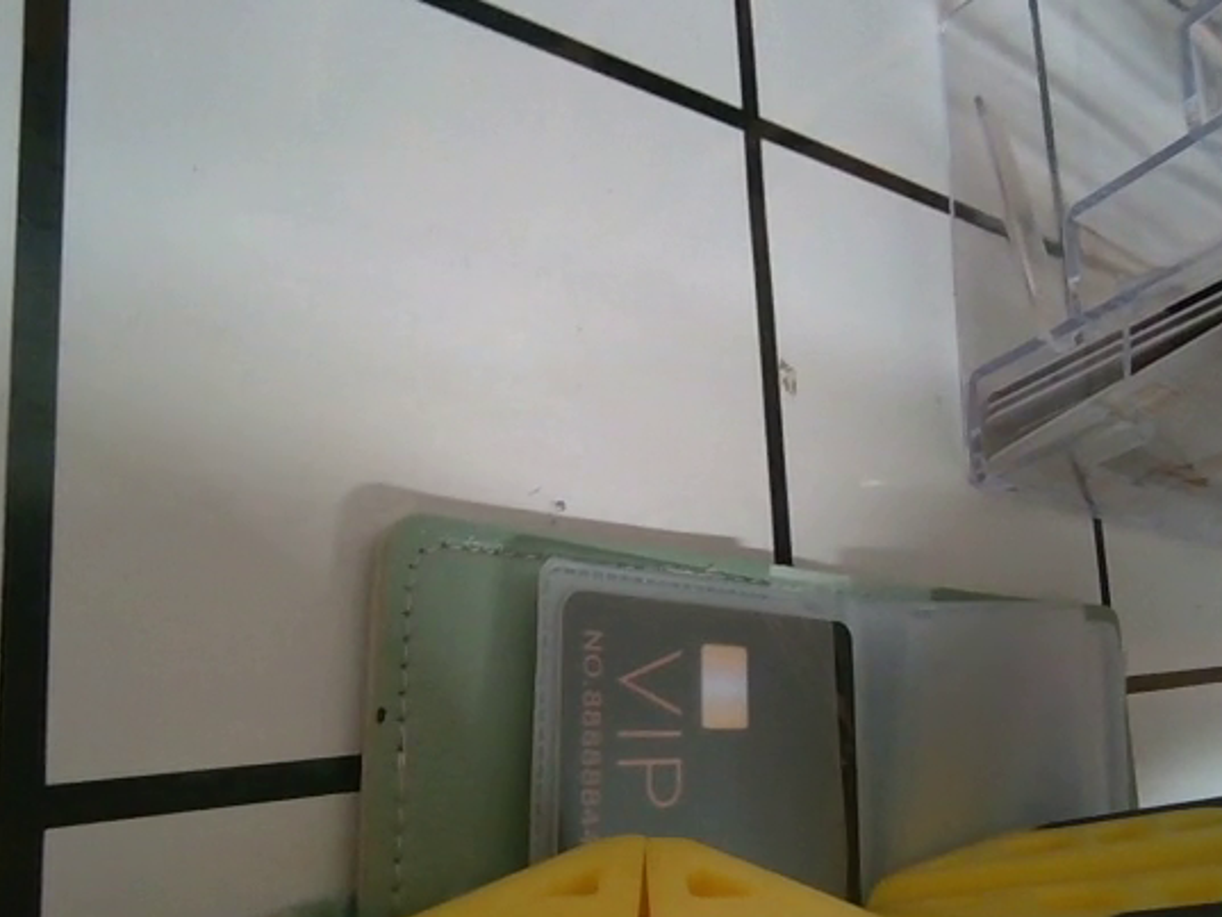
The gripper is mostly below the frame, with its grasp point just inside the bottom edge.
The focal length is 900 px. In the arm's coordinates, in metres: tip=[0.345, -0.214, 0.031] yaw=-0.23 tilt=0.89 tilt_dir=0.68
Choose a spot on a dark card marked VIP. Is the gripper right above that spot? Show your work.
Dark card marked VIP: at (706, 727)
Going straight down, the gripper lands at: (538, 856)
Error right in the image ~ 0.019 m
Error up in the image ~ 0.016 m
Image right, in the arm's axes = (cos(yaw), sin(yaw)) = (cos(-0.23), sin(-0.23)) = (0.974, -0.228)
Image up, in the arm's axes = (-sin(yaw), cos(yaw)) = (0.228, 0.974)
Move = error right * image right + error up * image up = 0.019 * (0.974, -0.228) + 0.016 * (0.228, 0.974) = (0.022, 0.011) m
Target = tip + move = (0.345, -0.214) + (0.022, 0.011) = (0.367, -0.203) m
Length of the move = sqrt(0.022**2 + 0.011**2) = 0.025 m
Lined up (within 0.02 m)? 0.025 >= 0.02, so no
